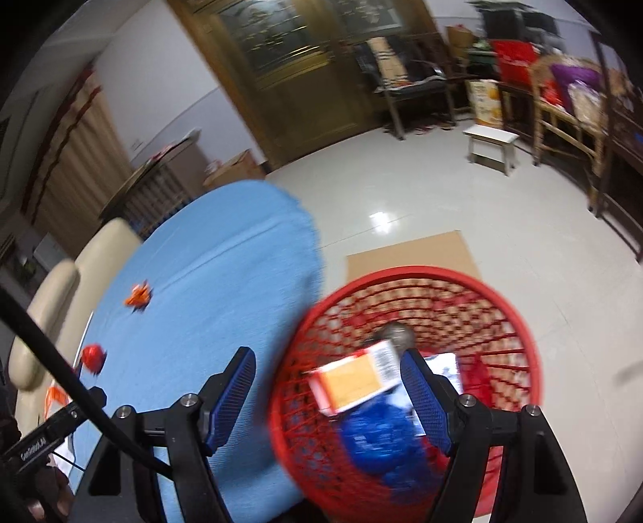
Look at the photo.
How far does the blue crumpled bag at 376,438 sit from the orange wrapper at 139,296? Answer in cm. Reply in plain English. Taking depth into account, the orange wrapper at 139,296 and the blue crumpled bag at 376,438 are 42.7 cm apart.
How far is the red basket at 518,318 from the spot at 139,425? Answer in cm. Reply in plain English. Straight-line distance, the red basket at 518,318 to the spot at 139,425: 25.9 cm.
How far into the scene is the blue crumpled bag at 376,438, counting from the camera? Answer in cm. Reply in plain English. Seen from the camera, the blue crumpled bag at 376,438 lies at a depth of 17.0 cm.
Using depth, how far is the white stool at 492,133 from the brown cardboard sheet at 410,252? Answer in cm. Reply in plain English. Going straight from the white stool at 492,133 to the brown cardboard sheet at 410,252 covers 128.9 cm.
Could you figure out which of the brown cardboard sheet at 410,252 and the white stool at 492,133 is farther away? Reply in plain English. Of the pair the brown cardboard sheet at 410,252 and the white stool at 492,133, the one farther out is the white stool.
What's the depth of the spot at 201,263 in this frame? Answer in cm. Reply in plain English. The range from the camera to the spot at 201,263 is 34.9 cm.
